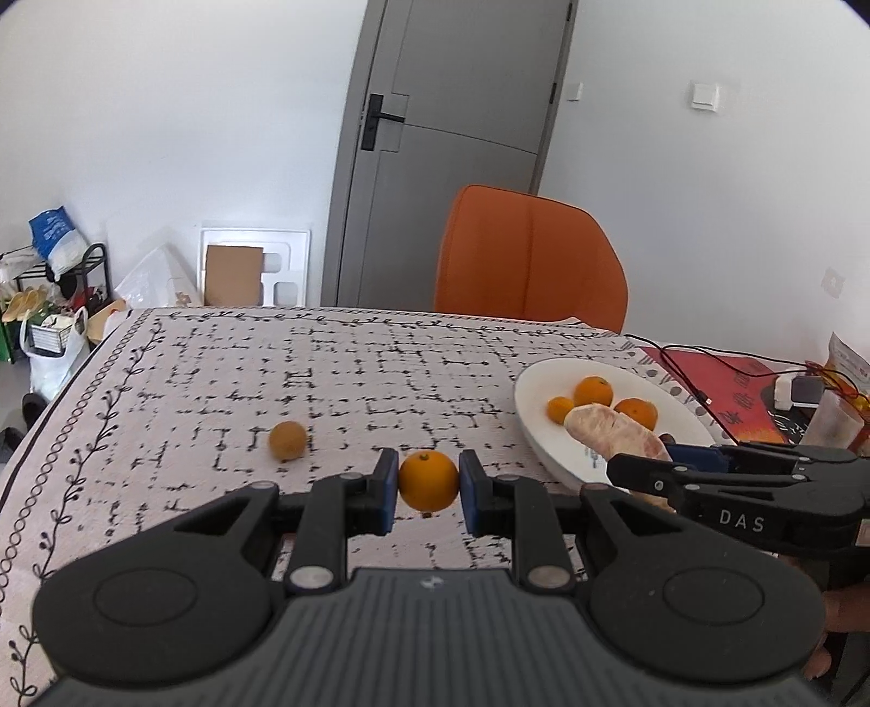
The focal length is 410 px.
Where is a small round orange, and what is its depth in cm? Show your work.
Location: (427, 475)
Edge pixels: (428, 450), (428, 512)
Size in the image = 512 − 450 = 62 px
Actual size ≈ 2.1 cm
Depth = focal length × actual size ÷ size in the image = 410 × 2.1 ÷ 62 = 13.9 cm
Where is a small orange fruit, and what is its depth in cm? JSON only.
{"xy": [635, 406], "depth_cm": 33.1}
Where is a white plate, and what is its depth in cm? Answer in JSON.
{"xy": [560, 379], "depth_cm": 37.3}
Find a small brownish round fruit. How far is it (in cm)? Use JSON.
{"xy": [288, 438], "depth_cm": 25.0}
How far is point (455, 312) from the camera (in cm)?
70.2
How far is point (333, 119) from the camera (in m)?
1.325
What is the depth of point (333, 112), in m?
1.309
